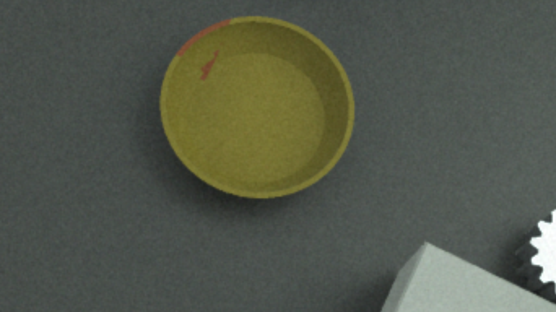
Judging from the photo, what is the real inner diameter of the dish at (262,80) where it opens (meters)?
0.049
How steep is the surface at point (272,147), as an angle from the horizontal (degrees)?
0
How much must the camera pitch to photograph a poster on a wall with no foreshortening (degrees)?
70
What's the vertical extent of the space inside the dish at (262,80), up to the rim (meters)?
0.009
